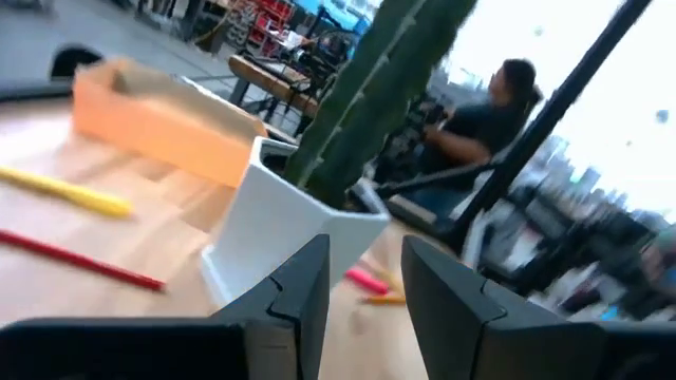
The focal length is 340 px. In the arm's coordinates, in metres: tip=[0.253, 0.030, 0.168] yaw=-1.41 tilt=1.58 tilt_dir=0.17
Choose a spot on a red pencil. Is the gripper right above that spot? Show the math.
Red pencil: pixel (40, 248)
Going straight down, the gripper lands: below the picture
Offset right in the picture ≈ -0.171 m
Offset up in the picture ≈ 0.133 m
Picture right, in the arm's axes = (cos(yaw), sin(yaw)) = (cos(-1.41), sin(-1.41)) = (0.160, -0.987)
Picture up, in the arm's axes = (-sin(yaw), cos(yaw)) = (0.987, 0.160)
Move = offset right * picture right + offset up * picture up = -0.171 * (0.160, -0.987) + 0.133 * (0.987, 0.160) = (0.104, 0.190) m
Target = tip + move = (0.253, 0.030) + (0.104, 0.190) = (0.357, 0.220) m
Length of the move = sqrt(0.104^2 + 0.190^2) = 0.217 m
Lined up (within 0.02 m)? 0.217 >= 0.02, so no
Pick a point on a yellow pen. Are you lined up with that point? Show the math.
Yellow pen: pixel (104, 204)
Going straight down, the gripper lands: below the picture
Offset right in the picture ≈ -0.176 m
Offset up in the picture ≈ 0.213 m
Picture right, in the arm's axes = (cos(yaw), sin(yaw)) = (cos(-1.41), sin(-1.41)) = (0.160, -0.987)
Picture up, in the arm's axes = (-sin(yaw), cos(yaw)) = (0.987, 0.160)
Move = offset right * picture right + offset up * picture up = -0.176 * (0.160, -0.987) + 0.213 * (0.987, 0.160) = (0.182, 0.208) m
Target = tip + move = (0.253, 0.030) + (0.182, 0.208) = (0.435, 0.238) m
Length of the move = sqrt(0.182^2 + 0.208^2) = 0.276 m
Lined up (within 0.02 m)? 0.276 >= 0.02, so no
